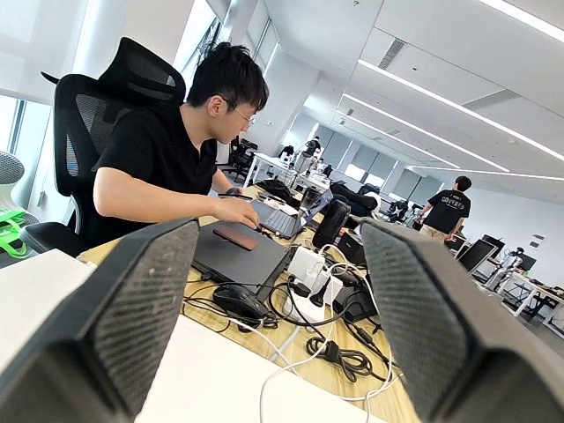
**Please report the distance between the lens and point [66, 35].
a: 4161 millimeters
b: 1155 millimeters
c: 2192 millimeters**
b: 1155 millimeters

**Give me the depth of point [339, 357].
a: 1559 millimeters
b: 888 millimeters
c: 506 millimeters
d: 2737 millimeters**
c: 506 millimeters

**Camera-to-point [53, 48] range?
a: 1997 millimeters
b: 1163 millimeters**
b: 1163 millimeters

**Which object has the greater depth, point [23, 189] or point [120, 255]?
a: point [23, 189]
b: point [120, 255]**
a: point [23, 189]

